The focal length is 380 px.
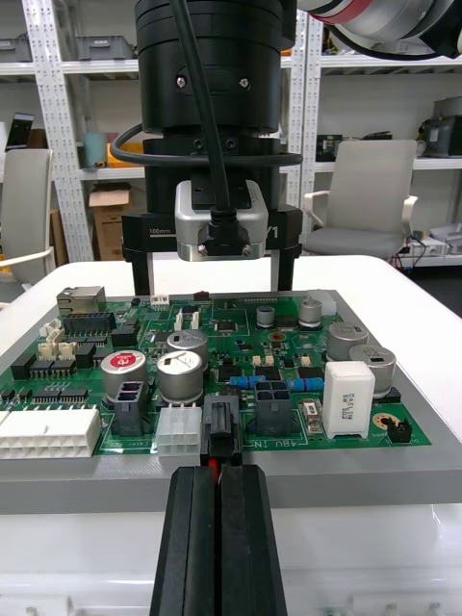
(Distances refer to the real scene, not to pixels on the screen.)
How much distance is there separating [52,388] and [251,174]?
147 millimetres

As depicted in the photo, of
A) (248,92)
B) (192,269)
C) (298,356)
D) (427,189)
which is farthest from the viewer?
(427,189)

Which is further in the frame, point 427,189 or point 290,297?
point 427,189

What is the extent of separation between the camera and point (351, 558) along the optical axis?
0.432ft

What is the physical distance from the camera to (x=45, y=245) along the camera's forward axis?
1.155 m

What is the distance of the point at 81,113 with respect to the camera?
2.333m

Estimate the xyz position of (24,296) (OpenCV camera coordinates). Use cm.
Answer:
(-36.4, -1.7, 67.3)

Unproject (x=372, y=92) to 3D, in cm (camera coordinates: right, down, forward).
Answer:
(97.5, -143.8, 251.2)

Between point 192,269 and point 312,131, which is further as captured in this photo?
point 312,131

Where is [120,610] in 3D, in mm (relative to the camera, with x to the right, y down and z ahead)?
(-39, 112, 137)

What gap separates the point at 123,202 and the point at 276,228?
2188 millimetres

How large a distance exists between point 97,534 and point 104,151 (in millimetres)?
2549

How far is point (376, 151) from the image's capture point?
1.978 meters

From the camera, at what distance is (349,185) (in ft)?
6.700

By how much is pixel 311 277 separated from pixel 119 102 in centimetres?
227.4

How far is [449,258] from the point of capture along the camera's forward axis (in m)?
2.595

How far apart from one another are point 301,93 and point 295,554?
2515 millimetres

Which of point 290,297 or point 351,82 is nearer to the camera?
point 290,297

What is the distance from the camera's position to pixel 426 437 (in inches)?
4.95

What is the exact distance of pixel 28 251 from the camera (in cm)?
121.3

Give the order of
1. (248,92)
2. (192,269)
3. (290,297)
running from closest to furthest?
(248,92) → (290,297) → (192,269)

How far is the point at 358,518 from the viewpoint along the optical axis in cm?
13.1

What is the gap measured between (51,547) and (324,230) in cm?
213.1
